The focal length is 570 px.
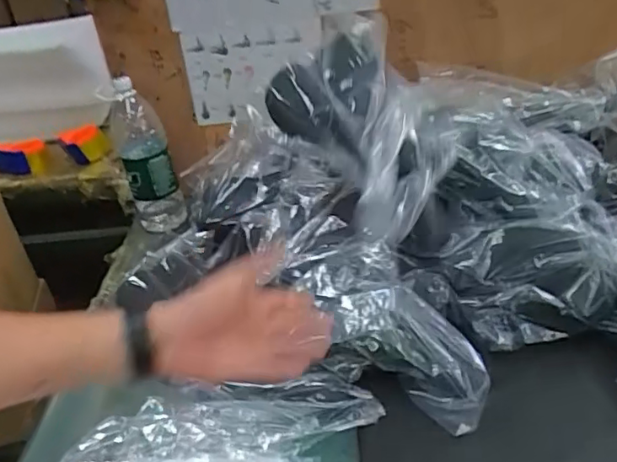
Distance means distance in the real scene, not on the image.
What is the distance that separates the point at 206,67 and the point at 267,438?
2.495ft

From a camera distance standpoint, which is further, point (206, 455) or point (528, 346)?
point (528, 346)

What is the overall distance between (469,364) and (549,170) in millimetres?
384

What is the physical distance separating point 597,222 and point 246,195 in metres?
0.543

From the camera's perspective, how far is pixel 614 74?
1.123 metres

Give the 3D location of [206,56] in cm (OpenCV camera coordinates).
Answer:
(-20.6, -35.1, 114.5)

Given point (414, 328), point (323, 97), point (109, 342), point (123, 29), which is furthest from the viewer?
point (123, 29)

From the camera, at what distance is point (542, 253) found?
2.549 ft

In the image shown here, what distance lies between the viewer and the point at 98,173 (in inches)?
50.97

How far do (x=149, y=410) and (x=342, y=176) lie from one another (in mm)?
429

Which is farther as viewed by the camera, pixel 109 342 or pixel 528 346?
pixel 528 346

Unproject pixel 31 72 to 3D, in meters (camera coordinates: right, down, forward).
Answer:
(-0.701, -0.400, 1.439)

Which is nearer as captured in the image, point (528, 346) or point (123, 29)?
point (528, 346)

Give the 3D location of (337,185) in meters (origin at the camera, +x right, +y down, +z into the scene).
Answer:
(0.043, -0.069, 0.850)

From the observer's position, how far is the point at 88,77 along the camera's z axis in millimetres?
1373

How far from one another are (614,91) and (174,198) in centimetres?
91.6

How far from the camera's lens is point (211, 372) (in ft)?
1.573

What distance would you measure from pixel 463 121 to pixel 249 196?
369mm

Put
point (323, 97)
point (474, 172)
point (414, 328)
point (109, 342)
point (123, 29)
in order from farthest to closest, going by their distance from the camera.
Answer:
point (123, 29) > point (474, 172) > point (414, 328) > point (323, 97) > point (109, 342)

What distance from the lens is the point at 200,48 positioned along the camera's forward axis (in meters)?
1.139

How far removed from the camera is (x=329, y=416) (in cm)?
71.0

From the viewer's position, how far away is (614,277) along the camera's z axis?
2.540ft

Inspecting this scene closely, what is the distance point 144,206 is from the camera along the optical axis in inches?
46.51
